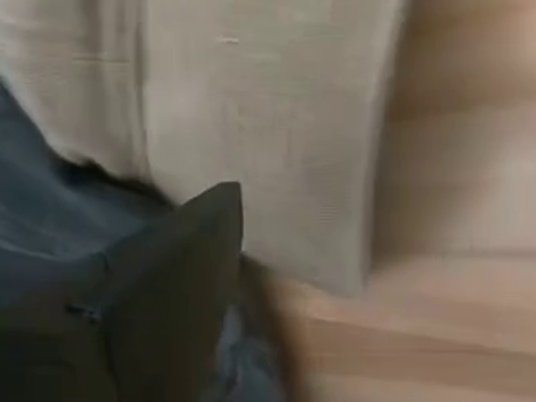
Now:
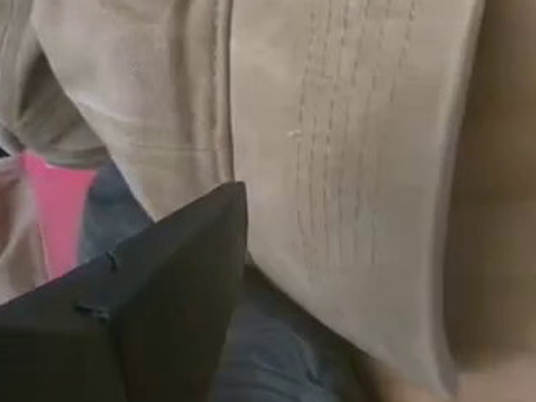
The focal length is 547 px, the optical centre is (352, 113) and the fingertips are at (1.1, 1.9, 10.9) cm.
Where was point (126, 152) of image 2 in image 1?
[14, 58]
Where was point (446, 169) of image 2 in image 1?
[384, 81]
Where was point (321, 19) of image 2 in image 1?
out of view
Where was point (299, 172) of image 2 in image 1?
[230, 80]
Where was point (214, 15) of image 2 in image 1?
out of view
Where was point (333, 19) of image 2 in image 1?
out of view
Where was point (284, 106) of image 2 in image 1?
[217, 13]
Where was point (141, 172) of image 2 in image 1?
[33, 81]
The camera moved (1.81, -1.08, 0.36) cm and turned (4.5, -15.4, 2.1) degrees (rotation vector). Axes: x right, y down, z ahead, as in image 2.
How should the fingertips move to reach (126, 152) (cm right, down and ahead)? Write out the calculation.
Same point in image 1: (14, 58)
Lens distortion: small
Corrected for the turn = (14, 58) rotated by (-4.5, 15.4, -2.1) degrees = (192, 114)
Disparity in x = 192 - 126 = 66 px
Pixels from centre = 192 - 352 = -160 px
Depth = (focal length * move right - pixels from centre * move ahead) / disparity = (547 * 1.81 - (-160) * 0.36) / 66 = (990.07 - (-57.6)) / 66 = 1047.67 / 66 = 15.9 cm
Right of the camera = (x - centre x) * depth / focal length = (126 - 352) * 15.9 / 547 = -6.6 cm
Down from the camera = (y - centre y) * depth / focal length = (152 - 113) * 15.9 / 547 = 1.1 cm
From the fingertips = (right, down, depth) - fingertips = (-6.6, 1.1, 15.9) - (1.1, 1.9, 10.9) = (-7.7, -0.8, 5.0) cm
Would closing now pinch that exact spot? no
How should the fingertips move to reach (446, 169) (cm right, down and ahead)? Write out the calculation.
Same point in image 1: (384, 81)
Lens distortion: small
Corrected for the turn = (384, 81) rotated by (-4.5, 15.4, -2.1) degrees = (537, 120)
Disparity in x = 537 - 446 = 91 px
Pixels from centre = 537 - 352 = 185 px
Depth = (focal length * move right - pixels from centre * move ahead) / disparity = (547 * 1.81 - 185 * 0.36) / 91 = (990.07 - 66.6) / 91 = 923.47 / 91 = 10.1 cm
Right of the camera = (x - centre x) * depth / focal length = (446 - 352) * 10.1 / 547 = 1.7 cm
Down from the camera = (y - centre y) * depth / focal length = (169 - 113) * 10.1 / 547 = 1.0 cm
From the fingertips = (right, down, depth) - fingertips = (1.7, 1.0, 10.1) - (1.1, 1.9, 10.9) = (0.6, -0.9, -0.8) cm
Would closing now pinch that exact spot? maybe
